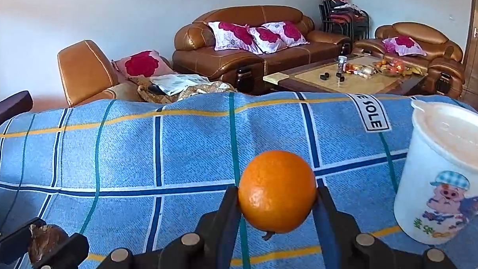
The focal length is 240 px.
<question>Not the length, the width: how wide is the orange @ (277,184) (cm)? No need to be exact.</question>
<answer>4</answer>
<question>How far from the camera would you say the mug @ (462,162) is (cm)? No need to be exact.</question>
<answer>12</answer>
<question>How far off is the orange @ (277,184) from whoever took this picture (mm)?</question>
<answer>102</answer>
